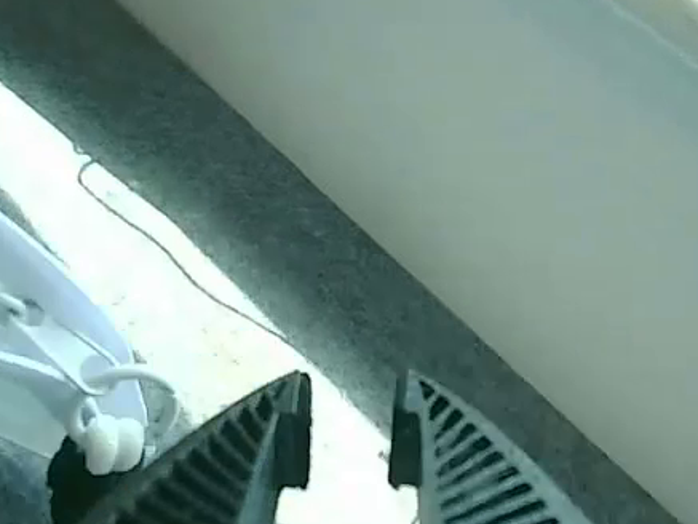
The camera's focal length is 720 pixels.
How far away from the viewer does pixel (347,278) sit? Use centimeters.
I'd say 50 centimeters.
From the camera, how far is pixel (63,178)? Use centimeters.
I'd estimate 47 centimeters.
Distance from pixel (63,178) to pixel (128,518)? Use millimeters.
Somewhere around 417 millimeters.
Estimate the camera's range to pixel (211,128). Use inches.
22 inches, roughly.
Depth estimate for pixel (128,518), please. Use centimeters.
9 centimeters from the camera.
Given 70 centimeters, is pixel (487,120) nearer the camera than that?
yes
